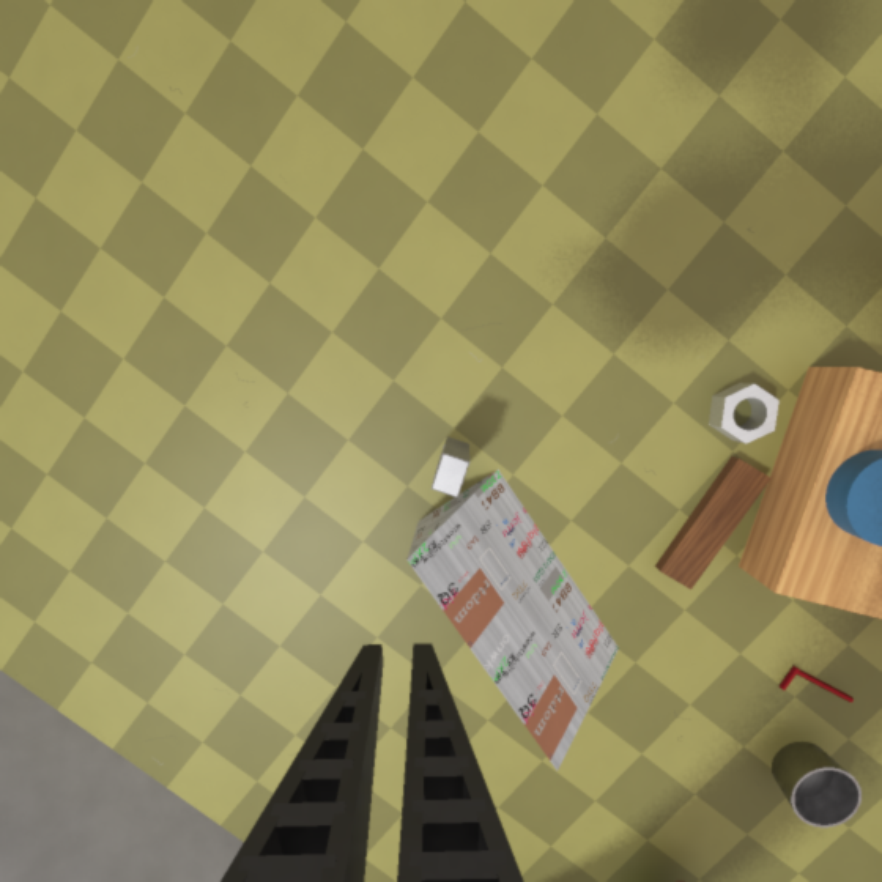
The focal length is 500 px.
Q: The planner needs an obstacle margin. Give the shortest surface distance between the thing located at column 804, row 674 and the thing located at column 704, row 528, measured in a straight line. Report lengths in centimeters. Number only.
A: 9.6
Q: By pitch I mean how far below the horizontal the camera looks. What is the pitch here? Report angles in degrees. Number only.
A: 81
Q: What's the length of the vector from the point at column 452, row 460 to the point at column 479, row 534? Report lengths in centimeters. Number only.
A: 6.5
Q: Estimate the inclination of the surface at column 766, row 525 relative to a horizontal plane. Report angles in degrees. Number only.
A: 90
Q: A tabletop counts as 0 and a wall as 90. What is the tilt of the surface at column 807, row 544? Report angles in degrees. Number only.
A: 0
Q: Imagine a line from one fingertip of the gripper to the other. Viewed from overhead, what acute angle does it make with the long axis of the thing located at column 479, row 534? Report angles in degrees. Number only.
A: 57
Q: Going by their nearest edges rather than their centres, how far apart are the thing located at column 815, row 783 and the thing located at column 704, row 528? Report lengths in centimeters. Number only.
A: 14.2
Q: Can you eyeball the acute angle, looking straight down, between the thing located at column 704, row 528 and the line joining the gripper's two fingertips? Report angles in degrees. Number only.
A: 59
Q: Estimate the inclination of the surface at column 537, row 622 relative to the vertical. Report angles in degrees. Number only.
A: 43
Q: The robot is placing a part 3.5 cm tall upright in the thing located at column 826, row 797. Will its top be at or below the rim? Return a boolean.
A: False
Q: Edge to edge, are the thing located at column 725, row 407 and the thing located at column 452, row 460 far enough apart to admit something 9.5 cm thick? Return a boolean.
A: True
